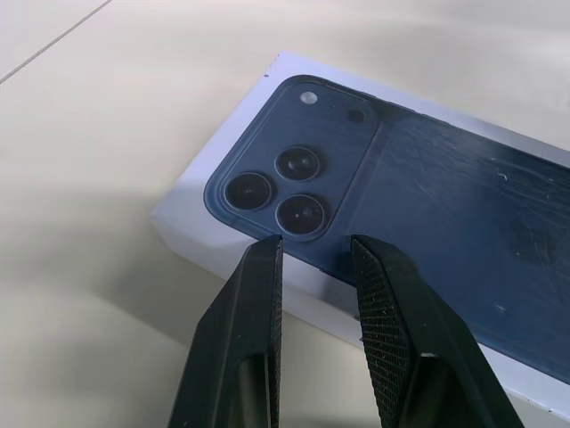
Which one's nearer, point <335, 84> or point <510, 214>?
point <510, 214>
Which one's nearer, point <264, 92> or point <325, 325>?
point <325, 325>
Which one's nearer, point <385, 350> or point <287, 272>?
point <385, 350>
